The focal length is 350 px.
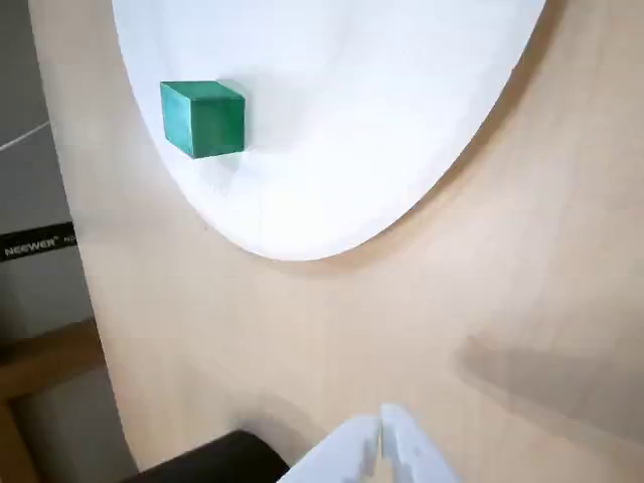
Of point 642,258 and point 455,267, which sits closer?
point 642,258

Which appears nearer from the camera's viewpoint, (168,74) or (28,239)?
(168,74)

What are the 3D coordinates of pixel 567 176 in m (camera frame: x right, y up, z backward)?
(0.066, 0.021, -0.084)

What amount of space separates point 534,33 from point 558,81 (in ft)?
0.040

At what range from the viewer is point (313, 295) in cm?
14.8

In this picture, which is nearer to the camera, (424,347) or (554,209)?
(554,209)

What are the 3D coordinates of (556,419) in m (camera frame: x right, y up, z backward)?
(0.077, -0.045, -0.102)

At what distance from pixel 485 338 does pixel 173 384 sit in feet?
0.773

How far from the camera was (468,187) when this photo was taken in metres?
0.098

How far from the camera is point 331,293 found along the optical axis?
0.463ft

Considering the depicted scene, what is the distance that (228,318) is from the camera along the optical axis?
0.643 ft

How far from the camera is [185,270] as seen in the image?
210 millimetres

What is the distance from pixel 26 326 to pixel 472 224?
0.736 metres

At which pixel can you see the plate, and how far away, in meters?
[342, 120], 0.111 meters

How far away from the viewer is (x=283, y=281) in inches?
6.21

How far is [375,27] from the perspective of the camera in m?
0.097

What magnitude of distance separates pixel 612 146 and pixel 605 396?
2.56 inches

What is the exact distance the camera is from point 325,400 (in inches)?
6.47
